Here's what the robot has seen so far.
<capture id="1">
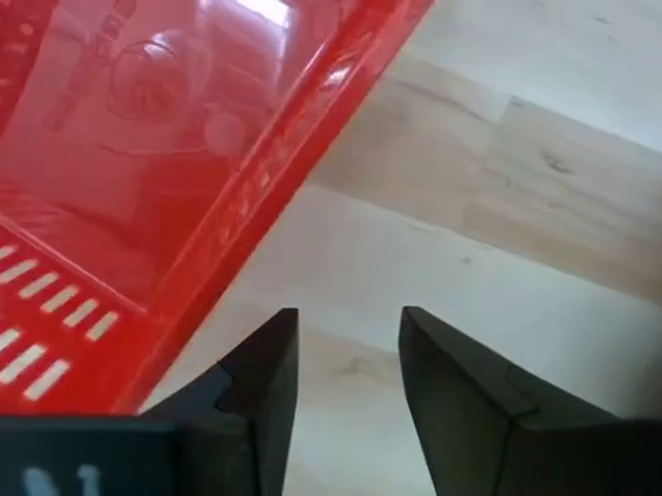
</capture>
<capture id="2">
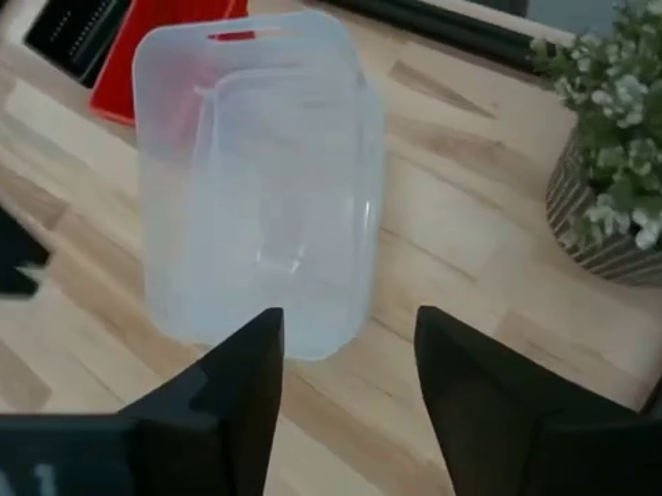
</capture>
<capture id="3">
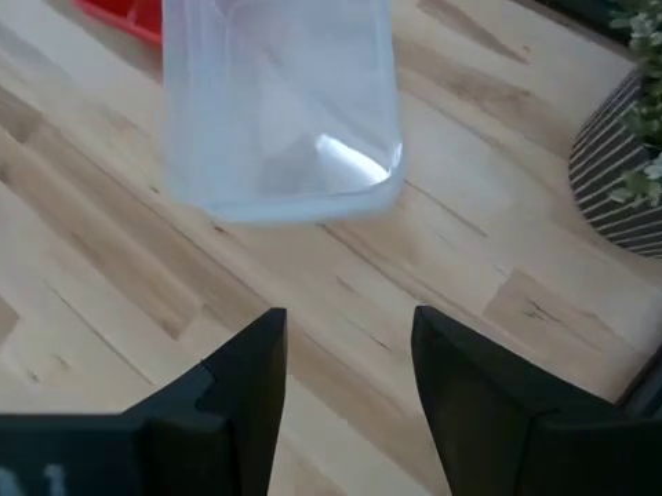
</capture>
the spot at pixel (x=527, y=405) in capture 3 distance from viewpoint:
6.2 centimetres
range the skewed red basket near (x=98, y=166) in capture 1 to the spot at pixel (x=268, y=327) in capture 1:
8.4 centimetres
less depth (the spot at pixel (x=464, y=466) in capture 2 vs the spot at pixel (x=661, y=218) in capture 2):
the spot at pixel (x=464, y=466) in capture 2
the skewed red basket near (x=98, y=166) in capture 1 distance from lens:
13.5 centimetres
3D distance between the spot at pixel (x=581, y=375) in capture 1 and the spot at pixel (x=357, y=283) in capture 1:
8.4 centimetres
